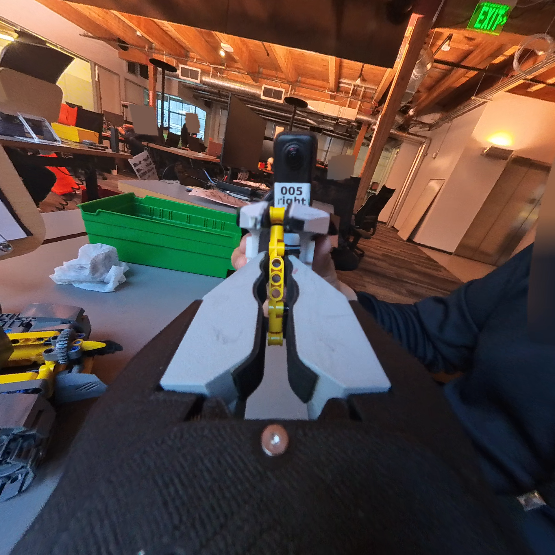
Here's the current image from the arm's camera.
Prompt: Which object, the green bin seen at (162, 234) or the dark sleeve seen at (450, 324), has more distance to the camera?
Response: the green bin

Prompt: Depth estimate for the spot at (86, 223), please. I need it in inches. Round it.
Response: roughly 17 inches

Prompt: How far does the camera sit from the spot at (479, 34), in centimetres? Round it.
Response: roughly 288 centimetres

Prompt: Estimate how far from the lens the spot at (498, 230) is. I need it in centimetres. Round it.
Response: roughly 468 centimetres

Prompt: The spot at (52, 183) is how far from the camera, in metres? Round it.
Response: roughly 1.93 metres

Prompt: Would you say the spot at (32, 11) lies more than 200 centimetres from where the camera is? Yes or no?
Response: yes

